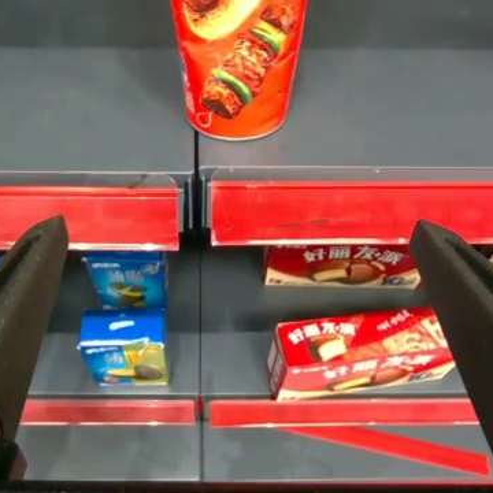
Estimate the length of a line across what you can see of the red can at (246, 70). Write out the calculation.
Physical size ≈ 6.1 cm
Edges: (184, 70), (295, 70)
Size in the image = 295 - 184 = 111 px
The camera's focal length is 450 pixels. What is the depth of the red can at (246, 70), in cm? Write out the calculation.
Distance = focal length * physical size / size in the image = 450 * 6.1 / 111 = 24.7 cm
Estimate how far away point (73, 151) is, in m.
0.271
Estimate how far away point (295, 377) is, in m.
0.483
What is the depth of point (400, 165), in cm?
25.6
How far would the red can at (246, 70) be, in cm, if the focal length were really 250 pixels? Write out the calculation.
Distance = focal length * physical size / size in the image = 250 * 6.1 / 111 = 13.7 cm
